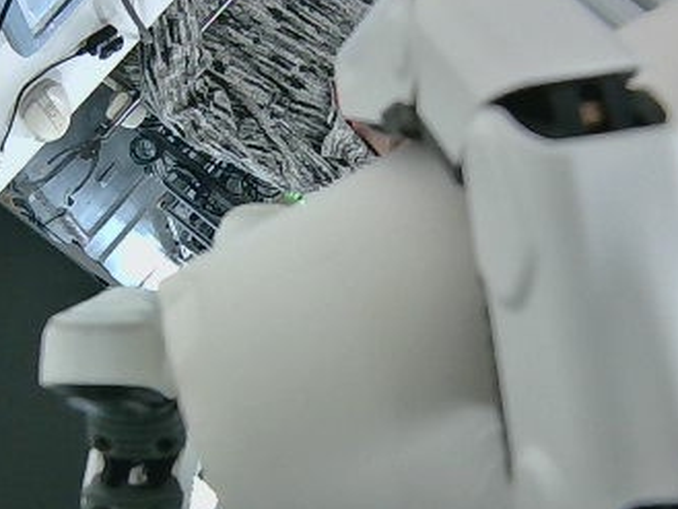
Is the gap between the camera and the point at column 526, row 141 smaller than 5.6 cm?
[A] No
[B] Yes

A

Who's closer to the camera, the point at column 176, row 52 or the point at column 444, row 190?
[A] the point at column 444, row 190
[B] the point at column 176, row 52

A

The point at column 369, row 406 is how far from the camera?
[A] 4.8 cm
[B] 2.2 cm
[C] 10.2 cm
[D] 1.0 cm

C

